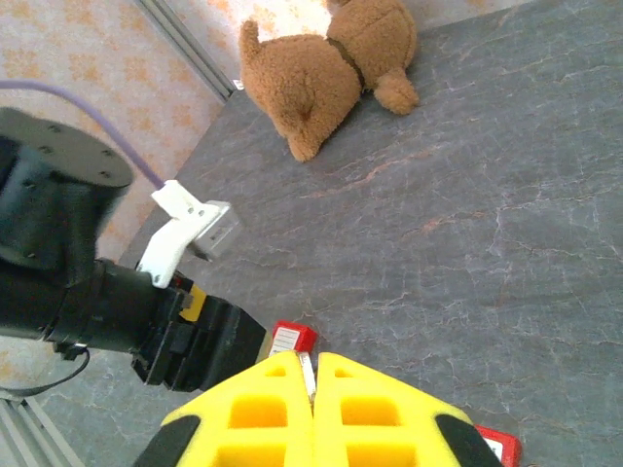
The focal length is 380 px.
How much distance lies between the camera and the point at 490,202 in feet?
1.136

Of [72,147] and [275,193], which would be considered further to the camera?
[275,193]

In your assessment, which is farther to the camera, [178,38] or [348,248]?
[178,38]

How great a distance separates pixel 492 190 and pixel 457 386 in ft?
0.591

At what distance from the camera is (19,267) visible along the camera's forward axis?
206 mm

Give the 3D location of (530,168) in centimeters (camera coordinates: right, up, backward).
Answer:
(19.5, 5.6, -34.4)

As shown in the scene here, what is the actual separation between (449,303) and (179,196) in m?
0.232

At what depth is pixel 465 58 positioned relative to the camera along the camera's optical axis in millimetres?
478

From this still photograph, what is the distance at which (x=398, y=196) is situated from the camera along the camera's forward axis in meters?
0.409

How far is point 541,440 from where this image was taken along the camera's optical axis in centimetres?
23.5

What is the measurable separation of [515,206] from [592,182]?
59mm

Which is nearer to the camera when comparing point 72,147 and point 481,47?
point 72,147

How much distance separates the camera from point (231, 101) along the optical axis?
80.2 centimetres

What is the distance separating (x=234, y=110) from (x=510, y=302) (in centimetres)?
64.3

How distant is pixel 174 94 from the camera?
806 millimetres

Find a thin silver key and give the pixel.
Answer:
[309,372]

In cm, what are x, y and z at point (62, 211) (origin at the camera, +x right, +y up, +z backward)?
(-12.4, 0.9, -18.5)

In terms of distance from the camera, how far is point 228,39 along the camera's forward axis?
760 millimetres
